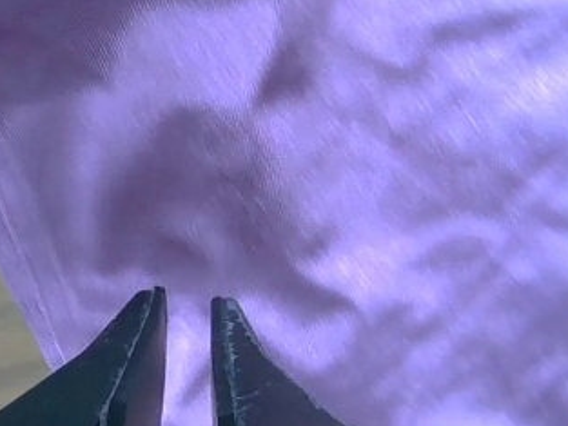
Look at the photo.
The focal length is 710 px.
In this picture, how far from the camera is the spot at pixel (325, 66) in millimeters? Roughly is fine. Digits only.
137
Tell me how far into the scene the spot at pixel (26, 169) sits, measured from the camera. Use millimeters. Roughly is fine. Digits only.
144
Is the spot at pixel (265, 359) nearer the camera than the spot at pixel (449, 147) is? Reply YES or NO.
YES
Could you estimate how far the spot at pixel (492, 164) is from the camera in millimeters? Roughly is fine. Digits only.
152
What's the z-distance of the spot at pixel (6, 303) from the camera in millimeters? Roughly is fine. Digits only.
162
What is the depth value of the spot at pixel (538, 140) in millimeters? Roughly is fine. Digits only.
150
